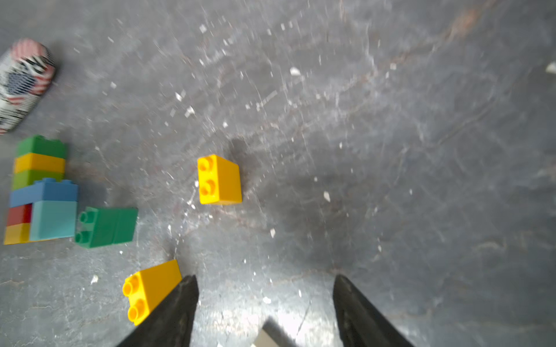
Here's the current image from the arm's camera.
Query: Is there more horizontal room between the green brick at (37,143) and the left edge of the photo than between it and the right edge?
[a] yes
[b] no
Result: [b] no
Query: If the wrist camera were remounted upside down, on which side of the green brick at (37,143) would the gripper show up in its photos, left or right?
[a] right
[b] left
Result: [b] left
